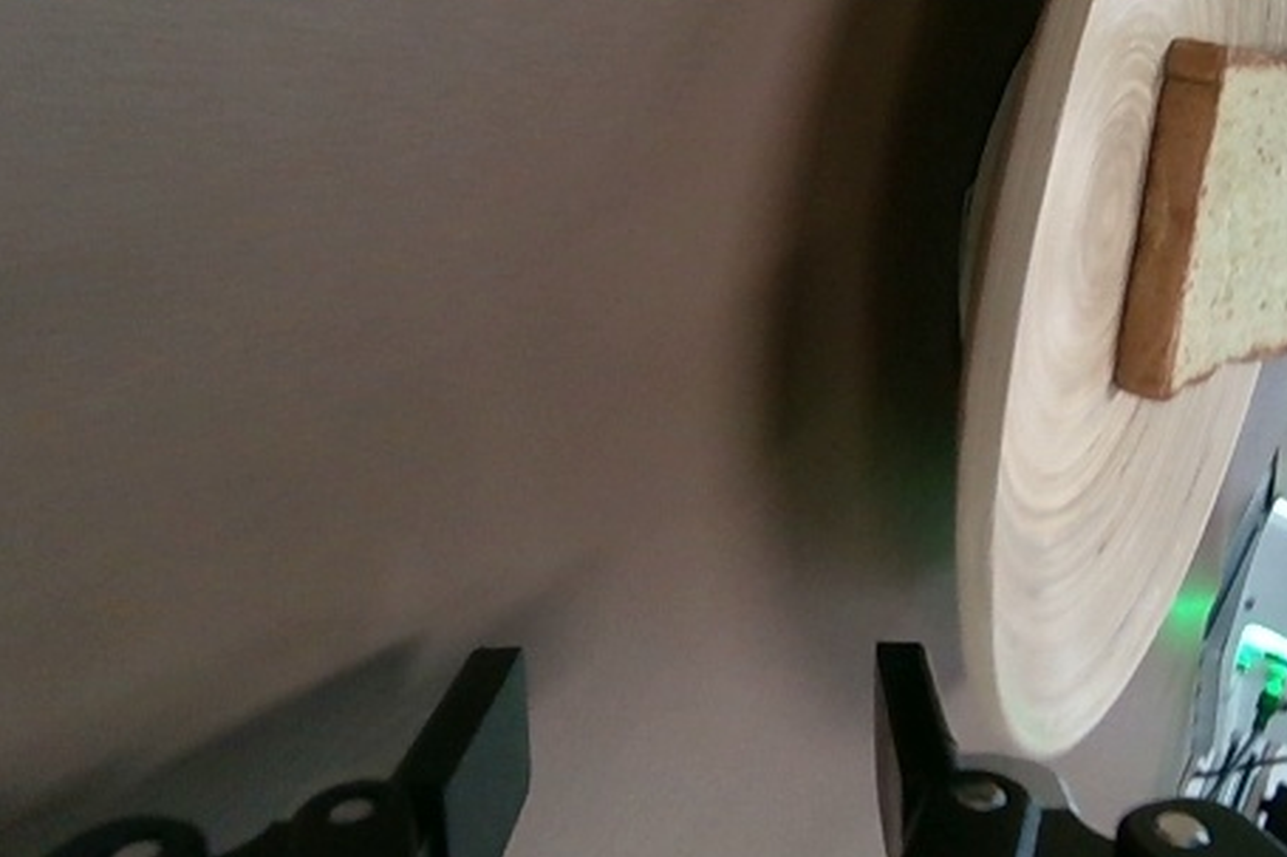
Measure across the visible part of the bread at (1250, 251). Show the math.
Physical size ≈ 9.4 cm
Edges: (1232, 360), (1284, 56)
Size in pixels = √((1284 - 1232)² + (360 - 56)²) = 308 px
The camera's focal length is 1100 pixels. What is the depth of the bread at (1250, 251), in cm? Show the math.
Depth = focal length · physical size / size in pixels = 1100 · 9.4 / 308 = 33.6 cm
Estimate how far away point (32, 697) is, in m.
0.111
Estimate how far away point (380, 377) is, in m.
0.137
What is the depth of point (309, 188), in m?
0.123
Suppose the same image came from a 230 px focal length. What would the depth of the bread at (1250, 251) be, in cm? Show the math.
Depth = focal length · physical size / size in pixels = 230 · 9.4 / 308 = 7.0 cm
